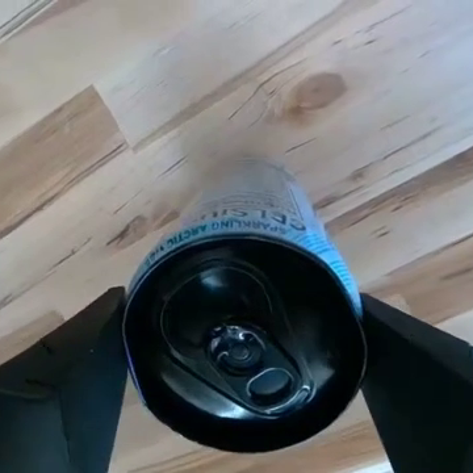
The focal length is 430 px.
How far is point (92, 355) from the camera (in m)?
0.07
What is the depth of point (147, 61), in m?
0.23
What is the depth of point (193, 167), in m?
0.24
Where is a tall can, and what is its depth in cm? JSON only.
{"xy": [246, 350], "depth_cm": 9.3}
